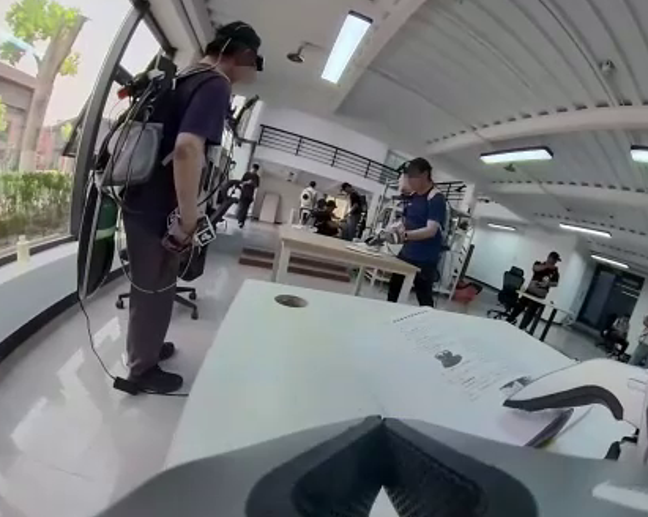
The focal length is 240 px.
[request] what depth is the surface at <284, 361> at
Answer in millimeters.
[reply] 237 mm
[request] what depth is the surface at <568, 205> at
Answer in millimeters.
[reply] 3343 mm
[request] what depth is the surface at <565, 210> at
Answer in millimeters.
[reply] 3590 mm
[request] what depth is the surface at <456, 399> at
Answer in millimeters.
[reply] 197 mm
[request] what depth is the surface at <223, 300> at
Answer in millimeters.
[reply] 2184 mm
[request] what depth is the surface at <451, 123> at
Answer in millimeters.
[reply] 3121 mm
